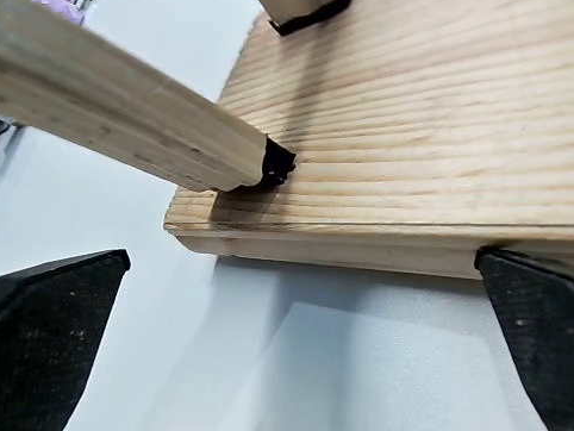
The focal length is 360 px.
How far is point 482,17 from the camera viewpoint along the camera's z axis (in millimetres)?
121

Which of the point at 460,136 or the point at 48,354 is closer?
the point at 48,354

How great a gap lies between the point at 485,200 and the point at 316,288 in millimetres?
76

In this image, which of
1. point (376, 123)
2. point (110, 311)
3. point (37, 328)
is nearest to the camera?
point (37, 328)

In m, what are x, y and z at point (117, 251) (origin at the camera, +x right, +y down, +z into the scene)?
(-0.044, 0.009, 0.093)

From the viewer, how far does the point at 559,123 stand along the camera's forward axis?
0.091 meters

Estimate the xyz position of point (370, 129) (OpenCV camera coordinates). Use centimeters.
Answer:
(2.9, -3.0, 12.6)

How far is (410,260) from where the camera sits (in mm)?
111

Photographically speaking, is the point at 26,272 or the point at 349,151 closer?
the point at 26,272

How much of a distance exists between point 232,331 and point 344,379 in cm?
6.3

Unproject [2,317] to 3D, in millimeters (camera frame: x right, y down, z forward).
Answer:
(-46, 17, 58)

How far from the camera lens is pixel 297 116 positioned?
156 millimetres

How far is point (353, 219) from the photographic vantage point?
0.112 metres

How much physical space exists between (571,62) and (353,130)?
0.204 ft

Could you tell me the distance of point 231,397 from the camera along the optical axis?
150 millimetres

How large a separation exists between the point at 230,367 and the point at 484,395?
0.334 feet

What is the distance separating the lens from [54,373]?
0.068m

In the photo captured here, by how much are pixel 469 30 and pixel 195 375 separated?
17.8 cm

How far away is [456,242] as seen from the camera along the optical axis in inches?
3.70

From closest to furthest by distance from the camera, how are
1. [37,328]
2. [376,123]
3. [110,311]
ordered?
[37,328], [110,311], [376,123]

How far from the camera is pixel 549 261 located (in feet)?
0.253

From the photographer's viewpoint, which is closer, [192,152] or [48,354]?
[48,354]
